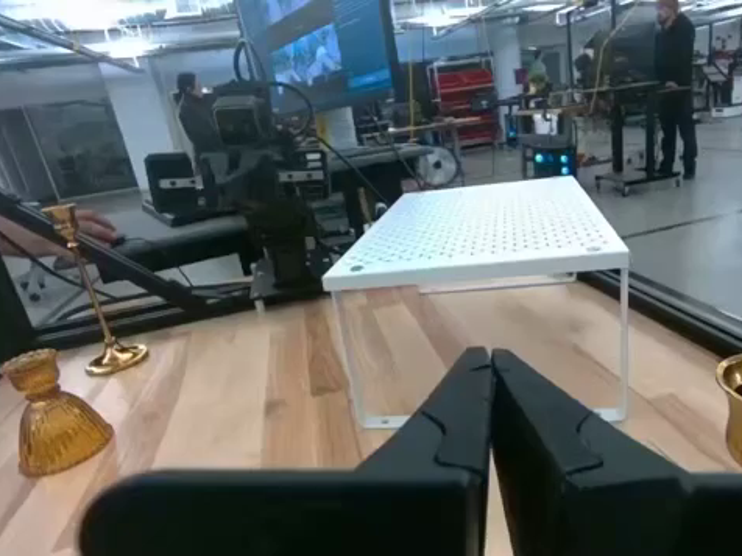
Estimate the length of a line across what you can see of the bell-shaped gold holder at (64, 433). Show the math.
True size ≈ 10.1 cm
Edge pixels: (46, 350), (69, 467)
Size in pixels = √((69 - 46)² + (467 - 350)²) = 119 px
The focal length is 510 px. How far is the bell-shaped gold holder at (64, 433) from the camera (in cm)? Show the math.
Distance = focal length · true size / size in pixels = 510 · 10.1 / 119 = 43.3 cm
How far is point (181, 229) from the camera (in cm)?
100.9
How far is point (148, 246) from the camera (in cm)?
93.7
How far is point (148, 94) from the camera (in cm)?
402.9
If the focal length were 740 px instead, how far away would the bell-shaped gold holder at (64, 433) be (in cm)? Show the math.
Distance = focal length · true size / size in pixels = 740 · 10.1 / 119 = 62.8 cm
